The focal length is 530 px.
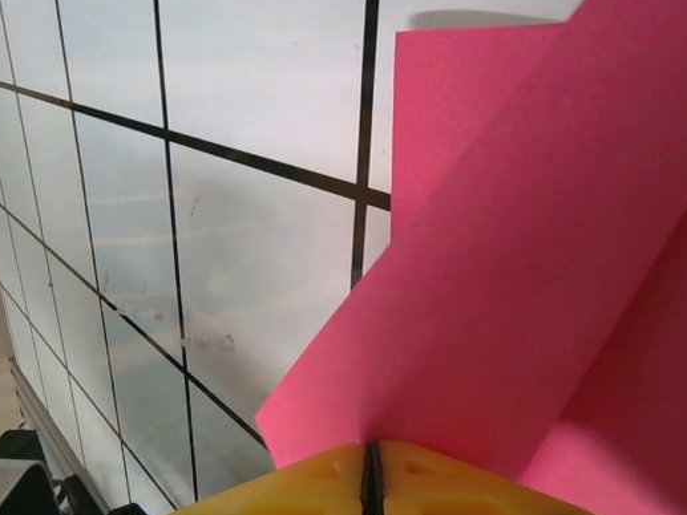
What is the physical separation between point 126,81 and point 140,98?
0.48 inches

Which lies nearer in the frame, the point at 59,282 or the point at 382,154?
the point at 382,154

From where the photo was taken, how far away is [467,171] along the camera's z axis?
0.073m

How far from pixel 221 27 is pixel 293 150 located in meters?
0.045

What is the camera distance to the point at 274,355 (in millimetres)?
169

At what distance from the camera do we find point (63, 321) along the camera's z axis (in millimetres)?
374

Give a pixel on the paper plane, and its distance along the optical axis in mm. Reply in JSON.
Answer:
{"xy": [534, 283], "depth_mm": 72}

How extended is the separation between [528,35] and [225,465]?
19.8 centimetres

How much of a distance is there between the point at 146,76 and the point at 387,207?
0.123 m

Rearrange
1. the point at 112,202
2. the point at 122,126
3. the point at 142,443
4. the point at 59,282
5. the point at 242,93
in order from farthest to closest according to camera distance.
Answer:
1. the point at 59,282
2. the point at 142,443
3. the point at 112,202
4. the point at 122,126
5. the point at 242,93

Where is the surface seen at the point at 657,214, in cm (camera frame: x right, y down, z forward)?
(4.1, -0.6, 6.8)

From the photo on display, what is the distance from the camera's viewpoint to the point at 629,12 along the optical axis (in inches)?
2.55

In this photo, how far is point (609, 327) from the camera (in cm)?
7.4

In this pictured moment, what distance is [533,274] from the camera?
71 mm

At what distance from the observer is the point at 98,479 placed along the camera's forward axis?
412mm

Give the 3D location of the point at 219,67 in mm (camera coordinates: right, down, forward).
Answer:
(-36, -56, 156)

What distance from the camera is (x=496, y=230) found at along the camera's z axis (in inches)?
2.83

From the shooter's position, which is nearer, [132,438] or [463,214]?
[463,214]
